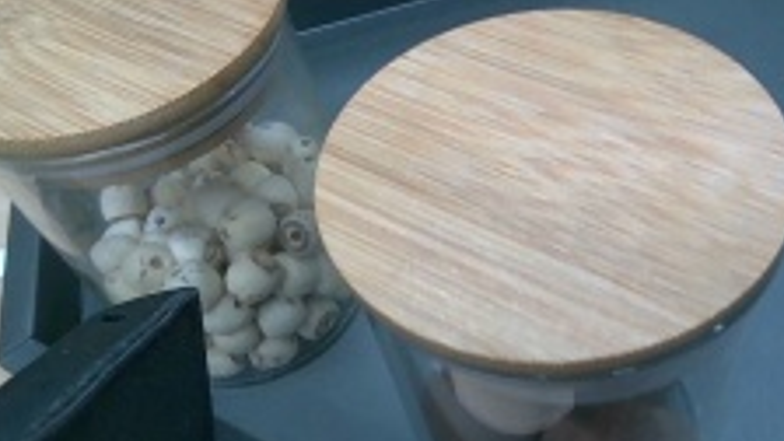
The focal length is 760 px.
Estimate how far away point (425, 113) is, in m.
0.115
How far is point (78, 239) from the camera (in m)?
0.144
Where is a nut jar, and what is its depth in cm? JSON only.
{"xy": [113, 75], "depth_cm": 12.5}
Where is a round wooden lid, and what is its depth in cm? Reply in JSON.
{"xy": [561, 173], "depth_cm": 10.5}
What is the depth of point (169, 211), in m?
0.139
